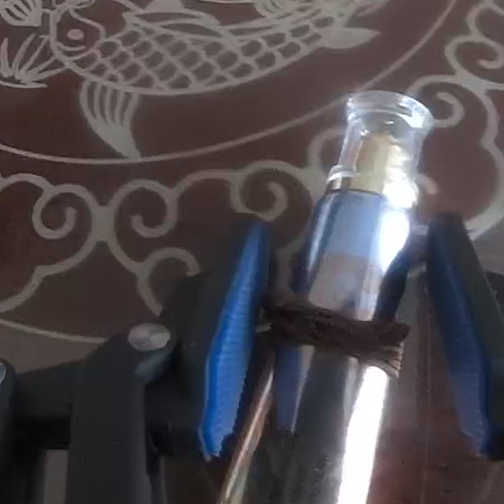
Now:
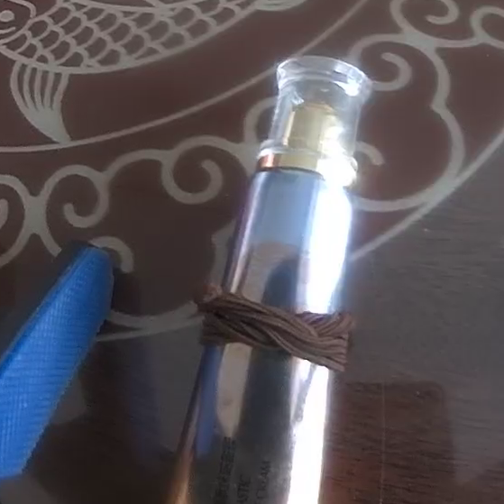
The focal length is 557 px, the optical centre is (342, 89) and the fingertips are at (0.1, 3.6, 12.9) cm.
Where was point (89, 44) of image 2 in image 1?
[159, 68]
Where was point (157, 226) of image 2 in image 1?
[224, 240]
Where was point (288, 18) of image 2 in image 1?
[350, 56]
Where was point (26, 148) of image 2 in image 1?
[95, 160]
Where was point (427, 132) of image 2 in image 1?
[477, 166]
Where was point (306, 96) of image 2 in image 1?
[372, 128]
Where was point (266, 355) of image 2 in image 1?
[328, 358]
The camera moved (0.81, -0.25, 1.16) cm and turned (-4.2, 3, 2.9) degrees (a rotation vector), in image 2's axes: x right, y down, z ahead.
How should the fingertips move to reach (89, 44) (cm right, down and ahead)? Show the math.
Same point in image 1: (159, 68)
Lens distortion: too large to triangulate
Estimated depth ≈ 15.0 cm
Right of the camera ≈ -7.4 cm
Down from the camera ≈ -1.3 cm
From the fingertips = (right, down, depth) − fingertips = (-7.4, -1.3, 15.0) − (0.1, 3.6, 12.9) = (-7.5, -4.9, 2.1) cm
Between the fingers? no
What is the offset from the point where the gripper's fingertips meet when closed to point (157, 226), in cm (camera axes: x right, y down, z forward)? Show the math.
Same point in image 1: (224, 240)
Lens distortion: too large to triangulate
Estimated depth ≈ 11.9 cm
Right of the camera ≈ -4.2 cm
Down from the camera ≈ 3.1 cm
From the fingertips = (right, down, depth) − fingertips = (-4.2, 3.1, 11.9) − (0.1, 3.6, 12.9) = (-4.3, -0.5, -1.0) cm
Between the fingers? maybe
